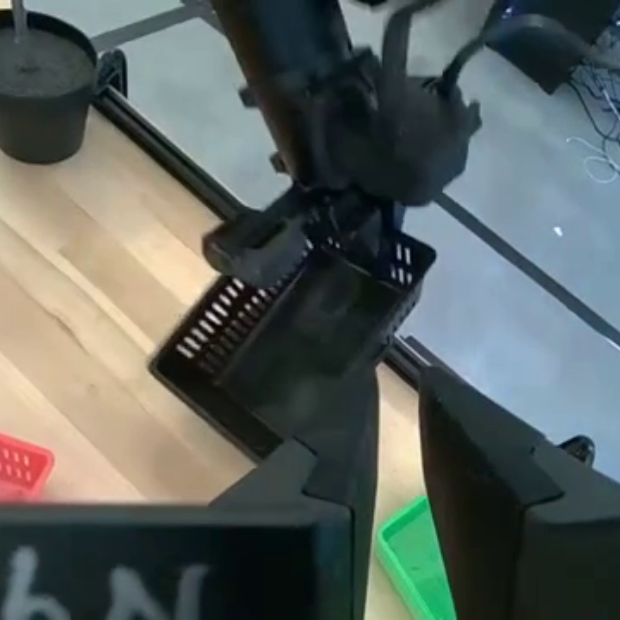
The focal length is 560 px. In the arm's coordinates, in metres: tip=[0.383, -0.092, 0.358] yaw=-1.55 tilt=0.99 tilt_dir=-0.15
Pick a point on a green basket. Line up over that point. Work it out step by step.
Green basket: at (409, 551)
Spot straight below the gripper: (226, 616)
Error right in the image: about 0.136 m
Error up in the image: about 0.049 m
Image right, in the arm's axes = (cos(yaw), sin(yaw)) = (cos(-1.55), sin(-1.55)) = (0.021, -1.000)
Image up, in the arm's axes = (-sin(yaw), cos(yaw)) = (1.000, 0.021)
Move = error right * image right + error up * image up = 0.136 * (0.021, -1.000) + 0.049 * (1.000, 0.021) = (0.052, -0.135) m
Target = tip + move = (0.383, -0.092) + (0.052, -0.135) = (0.435, -0.227) m
Distance to move = sqrt(0.052^2 + (-0.135)^2) = 0.145 m
Lined up before the move (within 0.02 m)? 0.145 >= 0.02, so no
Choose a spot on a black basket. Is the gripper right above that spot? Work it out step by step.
Black basket: at (195, 367)
Spot straight below the gripper: (226, 616)
Error right in the image: about -0.050 m
Error up in the image: about 0.165 m
Image right, in the arm's axes = (cos(yaw), sin(yaw)) = (cos(-1.55), sin(-1.55)) = (0.021, -1.000)
Image up, in the arm's axes = (-sin(yaw), cos(yaw)) = (1.000, 0.021)
Move = error right * image right + error up * image up = -0.050 * (0.021, -1.000) + 0.165 * (1.000, 0.021) = (0.164, 0.053) m
Target = tip + move = (0.383, -0.092) + (0.164, 0.053) = (0.547, -0.039) m
Distance to move = sqrt(0.164^2 + 0.053^2) = 0.172 m
Lined up (within 0.02 m)? 0.172 >= 0.02, so no
